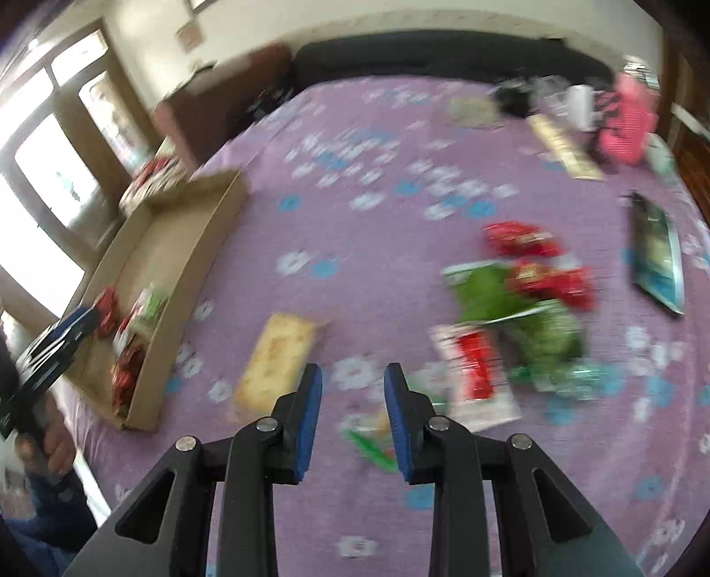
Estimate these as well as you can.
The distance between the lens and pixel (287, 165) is 0.33 m.
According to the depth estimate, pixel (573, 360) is 0.12 m from the camera.
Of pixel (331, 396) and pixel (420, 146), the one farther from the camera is pixel (420, 146).
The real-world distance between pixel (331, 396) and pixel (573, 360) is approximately 0.16 m.
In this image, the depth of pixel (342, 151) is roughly 0.32 m.
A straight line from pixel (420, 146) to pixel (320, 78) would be 1.40 m long.
